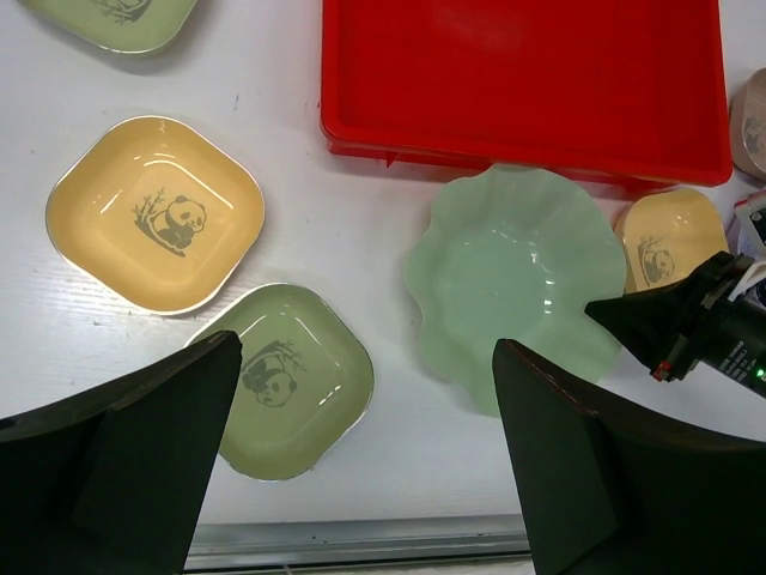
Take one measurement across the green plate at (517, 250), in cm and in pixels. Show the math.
Real span ≈ 20.4 cm
Edge pixels: (422, 316), (621, 248)
Span in pixels = √((621 - 422)² + (316 - 248)²) = 210 px
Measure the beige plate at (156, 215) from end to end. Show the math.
Real span ≈ 14.3 cm
Edge pixels: (103, 282), (209, 141)
Span in pixels = √((209 - 103)² + (282 - 141)²) = 176 px
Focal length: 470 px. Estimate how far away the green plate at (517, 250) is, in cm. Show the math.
Depth = focal length × real span / span in pixels = 470 × 20.4 / 210 = 45.7 cm
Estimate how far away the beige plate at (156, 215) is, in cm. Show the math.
Depth = focal length × real span / span in pixels = 470 × 14.3 / 176 = 38.2 cm
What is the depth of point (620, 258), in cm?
44.9
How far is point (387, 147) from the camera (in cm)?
38.9
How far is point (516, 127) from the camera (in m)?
0.51
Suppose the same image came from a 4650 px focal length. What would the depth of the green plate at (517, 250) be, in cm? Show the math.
Depth = focal length × real span / span in pixels = 4650 × 20.4 / 210 = 451.7 cm
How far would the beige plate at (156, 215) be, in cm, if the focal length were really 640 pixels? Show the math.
Depth = focal length × real span / span in pixels = 640 × 14.3 / 176 = 52.0 cm
